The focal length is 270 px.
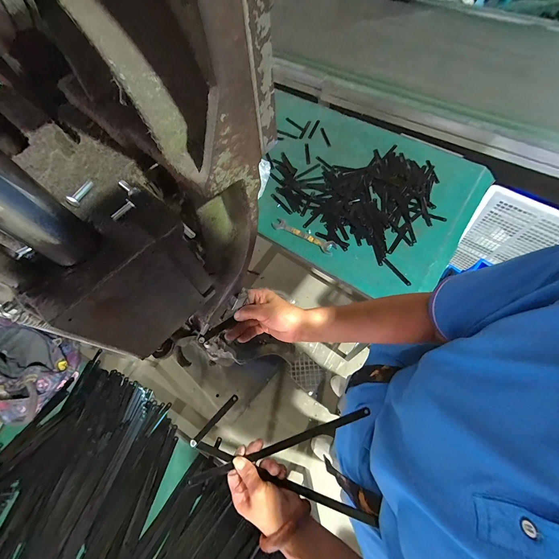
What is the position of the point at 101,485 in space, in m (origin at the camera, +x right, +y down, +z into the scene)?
(-0.409, 0.472, 0.615)

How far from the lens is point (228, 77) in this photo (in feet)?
0.469

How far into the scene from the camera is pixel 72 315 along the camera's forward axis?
6.63 inches

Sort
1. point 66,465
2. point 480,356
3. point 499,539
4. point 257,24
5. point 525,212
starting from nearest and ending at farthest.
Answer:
point 257,24, point 499,539, point 480,356, point 66,465, point 525,212

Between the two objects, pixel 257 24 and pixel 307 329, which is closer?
pixel 257 24

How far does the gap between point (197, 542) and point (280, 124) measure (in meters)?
1.238

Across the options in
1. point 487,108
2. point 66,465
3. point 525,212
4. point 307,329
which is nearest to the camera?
point 307,329

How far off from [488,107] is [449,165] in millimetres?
311

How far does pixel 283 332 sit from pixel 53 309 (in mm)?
306

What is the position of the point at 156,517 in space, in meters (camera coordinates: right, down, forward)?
(-0.276, 0.536, 0.603)

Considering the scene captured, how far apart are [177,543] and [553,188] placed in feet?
4.890

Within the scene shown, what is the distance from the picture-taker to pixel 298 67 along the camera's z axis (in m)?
1.161

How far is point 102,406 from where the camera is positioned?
2.167 feet

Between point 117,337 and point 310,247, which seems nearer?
point 117,337

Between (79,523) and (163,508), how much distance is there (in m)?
0.183

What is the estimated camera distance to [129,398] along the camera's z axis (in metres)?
0.674

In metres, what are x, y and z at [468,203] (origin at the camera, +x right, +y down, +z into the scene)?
(0.575, -0.232, 0.816)

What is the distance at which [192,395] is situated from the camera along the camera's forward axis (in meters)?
1.416

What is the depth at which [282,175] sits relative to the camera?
908 millimetres

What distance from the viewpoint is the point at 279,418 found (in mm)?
1388

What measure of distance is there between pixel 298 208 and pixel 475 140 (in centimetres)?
68.1

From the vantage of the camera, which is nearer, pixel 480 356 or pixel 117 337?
pixel 117 337

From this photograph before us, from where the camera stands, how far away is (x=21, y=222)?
5.67 inches
